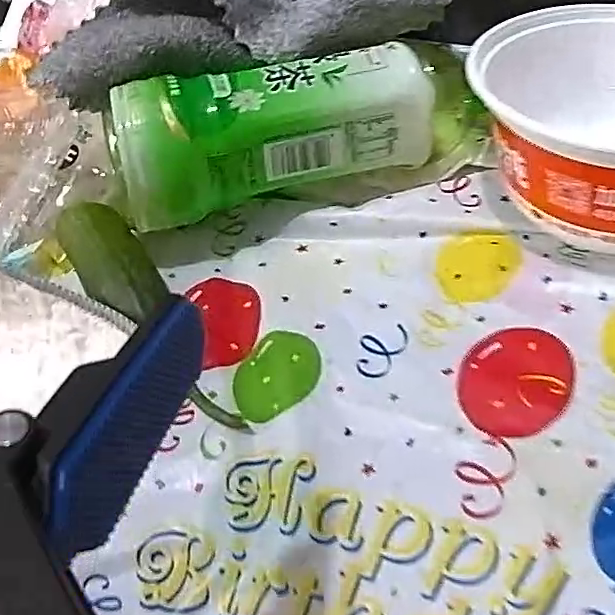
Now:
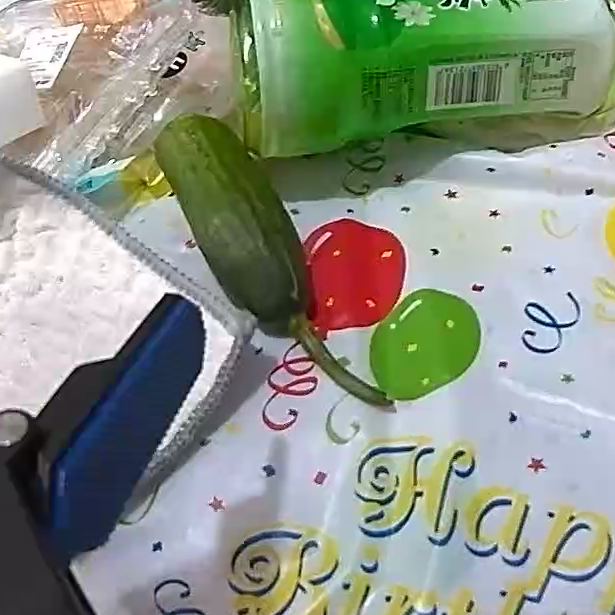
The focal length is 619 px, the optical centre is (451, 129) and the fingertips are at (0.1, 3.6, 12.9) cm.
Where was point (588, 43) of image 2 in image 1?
[405, 105]
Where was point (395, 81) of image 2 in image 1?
[236, 160]
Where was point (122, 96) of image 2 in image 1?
[29, 187]
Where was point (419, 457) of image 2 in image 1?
[272, 467]
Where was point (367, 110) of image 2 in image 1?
[216, 186]
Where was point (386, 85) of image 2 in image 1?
[229, 164]
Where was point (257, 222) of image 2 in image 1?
[133, 288]
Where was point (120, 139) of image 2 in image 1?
[30, 225]
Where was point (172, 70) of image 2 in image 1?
[67, 162]
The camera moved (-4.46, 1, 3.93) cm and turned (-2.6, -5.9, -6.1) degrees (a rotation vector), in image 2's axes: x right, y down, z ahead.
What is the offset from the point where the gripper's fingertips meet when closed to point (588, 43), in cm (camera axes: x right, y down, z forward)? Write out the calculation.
Match in image 1: (405, 105)
Lens distortion: small
Corrected for the turn = (405, 105) rotated by (2.6, 5.9, 6.1) degrees = (473, 76)
Shift in x = 473 - 588 = -115 px
Pixels from centre = 473 - 451 = 22 px
Depth = (focal length * move right - pixels from centre * move ahead) / shift = (619 * (-4.46) - 22 * 3.93) / (-115) = (-2760.74 - 86.46) / (-115) = -2847.2 / (-115) = 24.8 cm
Right of the camera = (x - centre x) * depth / focal length = (588 - 451) * 24.8 / 619 = 5.5 cm
Down from the camera = (y - centre y) * depth / focal length = (43 - 129) * 24.8 / 619 = -3.4 cm
From the fingertips = (right, down, depth) - fingertips = (5.5, -3.4, 24.8) - (0.1, 3.6, 12.9) = (5.4, -7.0, 11.9) cm
Would closing now pinch that exact spot? no
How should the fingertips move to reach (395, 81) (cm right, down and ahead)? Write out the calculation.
Match in image 1: (236, 160)
Lens distortion: too large to triangulate
Estimated depth ≈ 21.7 cm
Right of the camera = (x - centre x) * depth / focal length = (395 - 451) * 21.7 / 619 = -2.0 cm
Down from the camera = (y - centre y) * depth / focal length = (81 - 129) * 21.7 / 619 = -1.7 cm
From the fingertips = (right, down, depth) - fingertips = (-2.0, -1.7, 21.7) - (0.1, 3.6, 12.9) = (-2.1, -5.3, 8.8) cm
Would closing now pinch that exact spot? no
